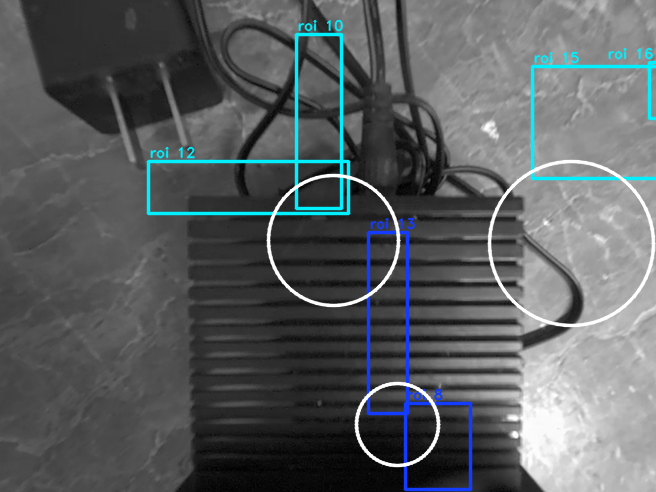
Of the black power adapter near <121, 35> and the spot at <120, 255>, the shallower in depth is the black power adapter near <121, 35>.
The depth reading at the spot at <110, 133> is 11 cm.
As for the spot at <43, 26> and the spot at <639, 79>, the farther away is the spot at <639, 79>.
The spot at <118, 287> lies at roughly 11 cm from the camera.
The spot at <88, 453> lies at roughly 10 cm from the camera.
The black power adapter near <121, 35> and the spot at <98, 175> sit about 4 cm from each other.
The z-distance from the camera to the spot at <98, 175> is 11 cm.
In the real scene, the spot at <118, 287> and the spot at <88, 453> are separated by 4 cm, point to point.
